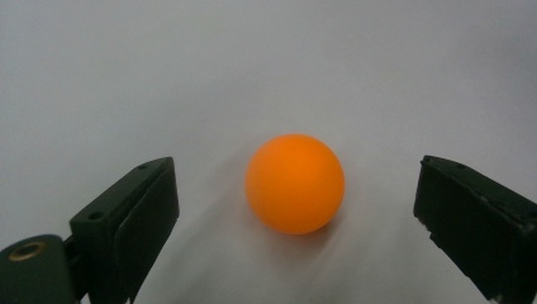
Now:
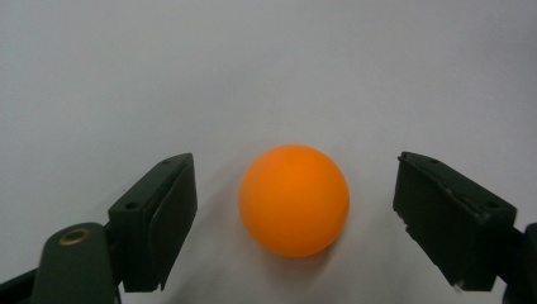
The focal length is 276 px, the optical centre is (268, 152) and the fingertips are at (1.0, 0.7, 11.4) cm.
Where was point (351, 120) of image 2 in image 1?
[350, 119]
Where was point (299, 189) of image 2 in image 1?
[300, 174]
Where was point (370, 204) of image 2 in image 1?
[368, 194]
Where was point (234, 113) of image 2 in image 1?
[236, 112]
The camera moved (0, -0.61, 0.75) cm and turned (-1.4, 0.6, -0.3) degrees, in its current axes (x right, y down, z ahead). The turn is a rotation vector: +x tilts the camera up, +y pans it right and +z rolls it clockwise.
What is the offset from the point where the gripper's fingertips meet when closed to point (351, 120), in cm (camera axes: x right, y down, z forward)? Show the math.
Match in image 1: (350, 119)
Lens distortion: small
Corrected for the turn = (350, 119) rotated by (1.4, -0.6, 0.3) degrees = (347, 113)
Shift in y = 113 − 120 = -7 px, too small to triangulate
Depth ≈ 15.0 cm
Right of the camera = (x − centre x) × depth / focal length = (351 − 268) × 15.0 / 276 = 4.5 cm
Down from the camera = (y − centre y) × depth / focal length = (120 − 152) × 15.0 / 276 = -1.7 cm
Offset = (right, down, depth) − fingertips = (4.5, -1.7, 15.0) − (1.0, 0.7, 11.4) = (3.5, -2.4, 3.6) cm
Between the fingers? no
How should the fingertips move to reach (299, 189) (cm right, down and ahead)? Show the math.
Match in image 1: (300, 174)
Lens distortion: small
Corrected for the turn = (300, 174) rotated by (1.4, -0.6, 0.3) degrees = (297, 167)
Shift in y = 167 − 189 = -22 px
Pixels from centre = 167 − 152 = 15 px
Depth = (focal length × move down − pixels from centre × move ahead) / shift = (276 × (-0.61) − 15 × 0.75) / (-22) = (-168.36 − 11.25) / (-22) = -179.61 / (-22) = 8.2 cm
Right of the camera = (x − centre x) × depth / focal length = (299 − 268) × 8.2 / 276 = 0.9 cm
Down from the camera = (y − centre y) × depth / focal length = (189 − 152) × 8.2 / 276 = 1.1 cm
Offset = (right, down, depth) − fingertips = (0.9, 1.1, 8.2) − (1.0, 0.7, 11.4) = (-0.1, 0.4, -3.2) cm
Between the fingers? maybe
